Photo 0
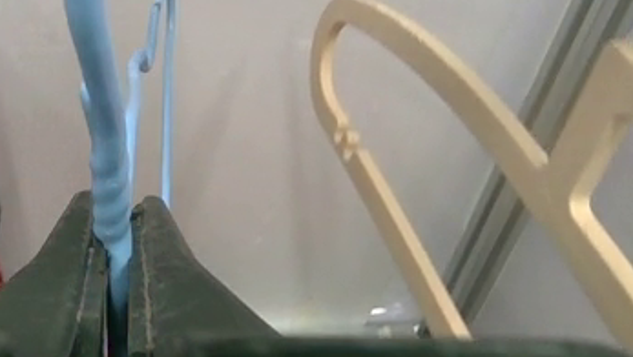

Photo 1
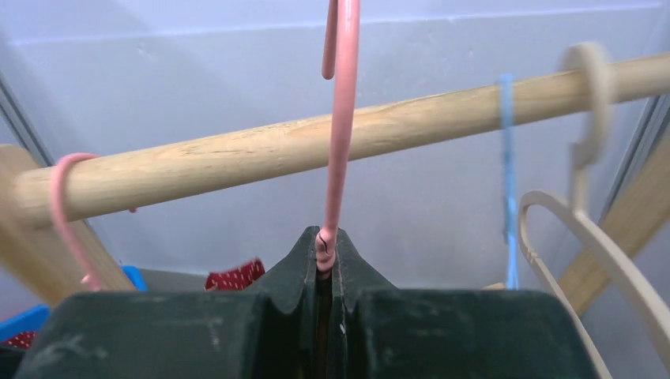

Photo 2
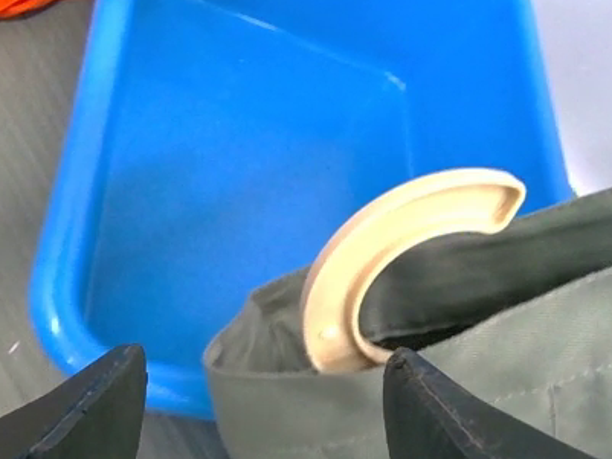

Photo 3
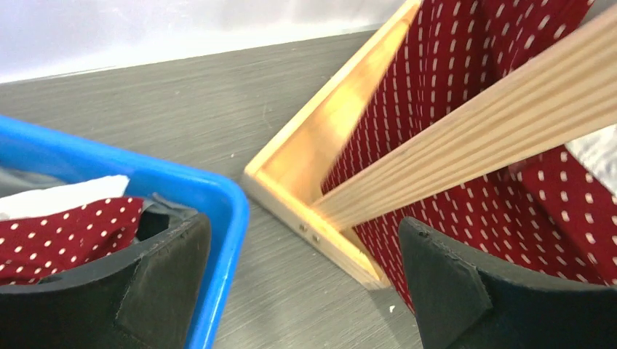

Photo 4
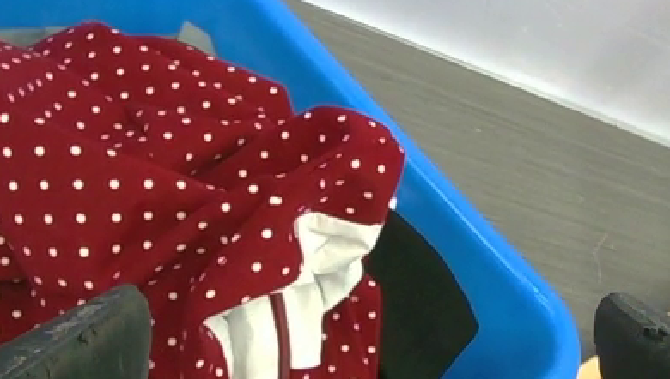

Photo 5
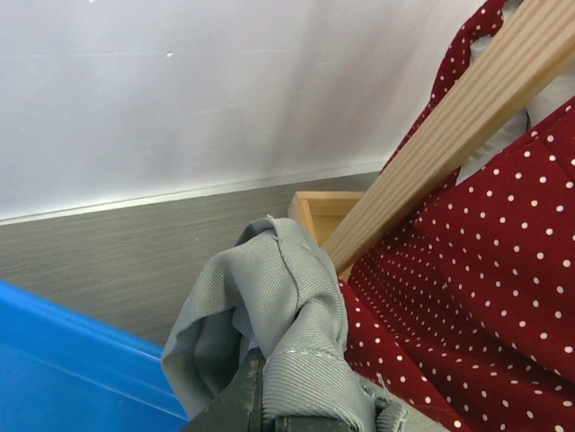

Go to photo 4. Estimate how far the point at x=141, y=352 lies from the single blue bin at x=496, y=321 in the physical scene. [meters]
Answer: 0.312 m
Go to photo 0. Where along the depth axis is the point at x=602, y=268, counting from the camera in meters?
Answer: 0.248 m
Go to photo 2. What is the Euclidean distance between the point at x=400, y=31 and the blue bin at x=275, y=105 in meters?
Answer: 0.130 m
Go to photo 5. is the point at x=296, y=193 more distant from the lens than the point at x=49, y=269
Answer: yes
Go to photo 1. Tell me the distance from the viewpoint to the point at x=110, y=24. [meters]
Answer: 0.605 m
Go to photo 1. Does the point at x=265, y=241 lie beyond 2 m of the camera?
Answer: no
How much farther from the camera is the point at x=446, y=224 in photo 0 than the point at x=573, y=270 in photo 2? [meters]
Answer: 0.550 m
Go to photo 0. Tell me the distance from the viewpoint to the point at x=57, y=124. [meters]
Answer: 0.559 m
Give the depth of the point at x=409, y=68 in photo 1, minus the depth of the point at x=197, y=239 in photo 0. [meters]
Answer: -0.134 m
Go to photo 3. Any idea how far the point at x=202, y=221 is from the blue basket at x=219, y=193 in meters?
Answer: 0.185 m
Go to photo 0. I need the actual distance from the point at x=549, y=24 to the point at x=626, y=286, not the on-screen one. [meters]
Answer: 0.407 m
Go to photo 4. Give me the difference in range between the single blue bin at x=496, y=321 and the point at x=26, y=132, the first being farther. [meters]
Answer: 0.152 m
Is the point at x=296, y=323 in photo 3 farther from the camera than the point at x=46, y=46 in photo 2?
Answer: no
